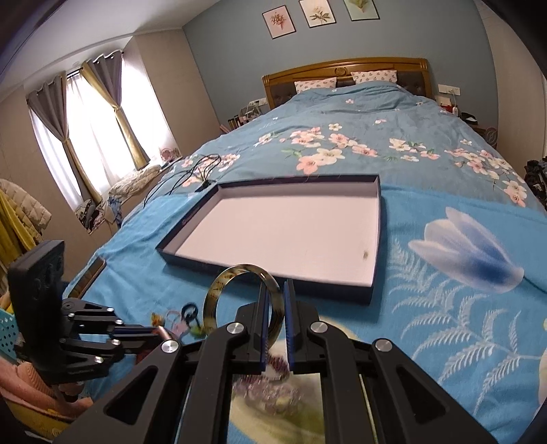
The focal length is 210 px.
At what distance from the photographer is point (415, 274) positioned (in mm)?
171

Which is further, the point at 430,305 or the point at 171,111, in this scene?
the point at 171,111

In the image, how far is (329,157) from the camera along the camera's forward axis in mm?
542

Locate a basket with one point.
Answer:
(9,331)

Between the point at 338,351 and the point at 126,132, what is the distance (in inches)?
111.28

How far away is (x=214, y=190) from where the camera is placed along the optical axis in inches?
15.43

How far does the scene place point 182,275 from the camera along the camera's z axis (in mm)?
269

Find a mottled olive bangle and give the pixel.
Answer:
(219, 290)

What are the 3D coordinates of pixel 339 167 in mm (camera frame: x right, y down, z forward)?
(166, -178, 502)

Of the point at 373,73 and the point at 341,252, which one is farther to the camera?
the point at 373,73

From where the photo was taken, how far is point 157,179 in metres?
2.07

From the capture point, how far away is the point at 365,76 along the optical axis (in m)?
1.34

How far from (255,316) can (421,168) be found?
570mm

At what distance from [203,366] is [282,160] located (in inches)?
23.22

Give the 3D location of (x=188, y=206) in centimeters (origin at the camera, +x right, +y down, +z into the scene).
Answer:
(-18.7, -6.6, 42.4)

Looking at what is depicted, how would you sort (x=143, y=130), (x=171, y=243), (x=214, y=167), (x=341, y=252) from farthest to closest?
(x=143, y=130)
(x=214, y=167)
(x=171, y=243)
(x=341, y=252)

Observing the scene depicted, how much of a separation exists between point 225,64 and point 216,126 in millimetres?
963

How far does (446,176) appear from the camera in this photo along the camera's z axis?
0.39 m

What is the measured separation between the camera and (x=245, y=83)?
2.10m
